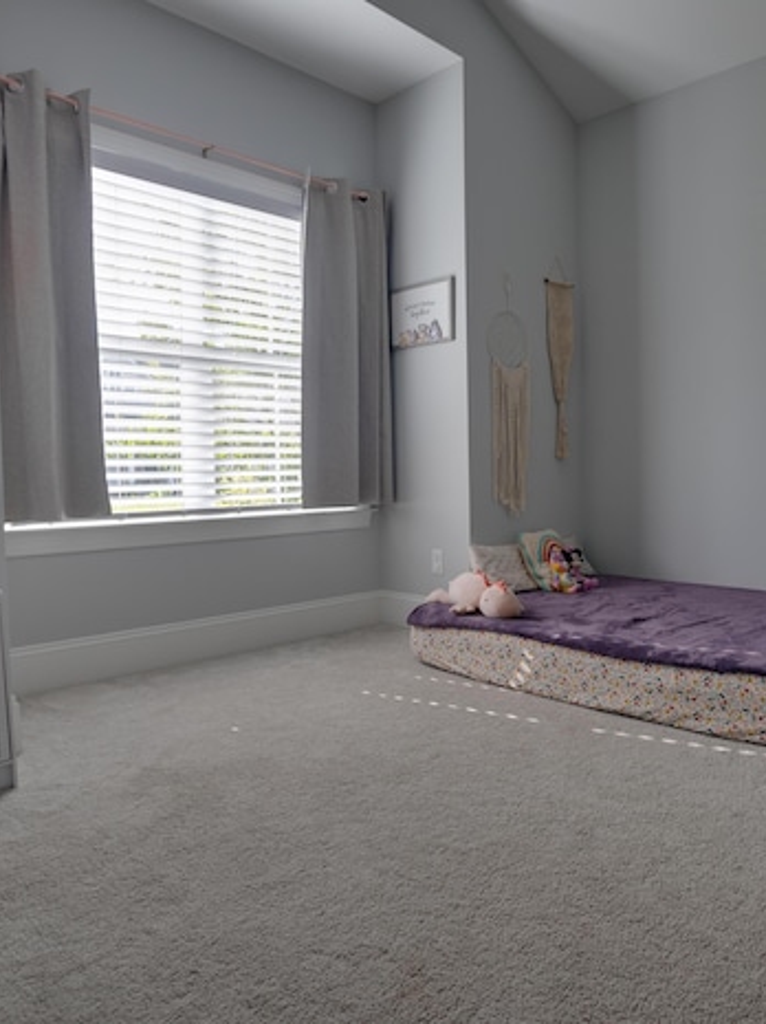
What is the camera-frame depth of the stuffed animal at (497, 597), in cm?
320.3
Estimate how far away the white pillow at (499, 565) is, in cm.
370.3
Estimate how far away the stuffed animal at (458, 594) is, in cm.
335.4
